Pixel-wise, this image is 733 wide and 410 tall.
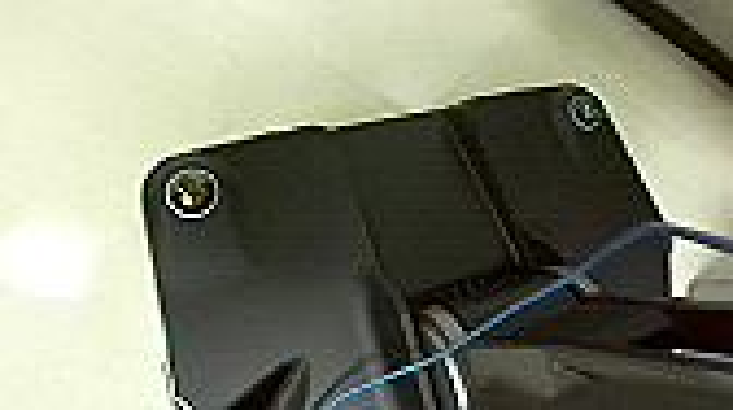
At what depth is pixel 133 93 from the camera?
73.1 cm

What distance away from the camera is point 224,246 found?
425mm

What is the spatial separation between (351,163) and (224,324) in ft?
0.777

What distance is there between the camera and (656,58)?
44.67 inches

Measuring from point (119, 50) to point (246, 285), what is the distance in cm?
60.4

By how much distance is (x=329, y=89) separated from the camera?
83.8 cm

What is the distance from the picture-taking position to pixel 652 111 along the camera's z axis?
109.1 cm

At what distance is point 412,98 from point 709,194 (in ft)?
2.921

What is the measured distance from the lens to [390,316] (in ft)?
1.316

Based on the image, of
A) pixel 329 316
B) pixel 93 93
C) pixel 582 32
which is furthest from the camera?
pixel 582 32

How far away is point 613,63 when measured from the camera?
3.546ft

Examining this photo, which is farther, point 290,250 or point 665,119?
point 665,119

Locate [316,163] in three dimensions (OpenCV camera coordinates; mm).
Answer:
(-59, -49, 463)

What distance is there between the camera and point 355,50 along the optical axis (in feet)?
2.881

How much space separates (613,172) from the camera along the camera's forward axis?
0.557 metres

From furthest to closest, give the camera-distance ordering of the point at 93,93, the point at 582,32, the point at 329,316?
the point at 582,32 → the point at 93,93 → the point at 329,316

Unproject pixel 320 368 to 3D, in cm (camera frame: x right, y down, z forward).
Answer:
(-4.5, 16.3, 39.4)

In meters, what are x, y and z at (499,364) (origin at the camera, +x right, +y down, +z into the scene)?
(0.104, 0.124, 0.308)

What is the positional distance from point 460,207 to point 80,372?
0.625 meters

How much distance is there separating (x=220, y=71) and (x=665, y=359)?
805 millimetres

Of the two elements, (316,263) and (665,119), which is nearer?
(316,263)

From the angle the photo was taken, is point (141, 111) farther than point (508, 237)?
Yes

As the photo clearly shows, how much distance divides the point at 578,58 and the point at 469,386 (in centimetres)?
100.9
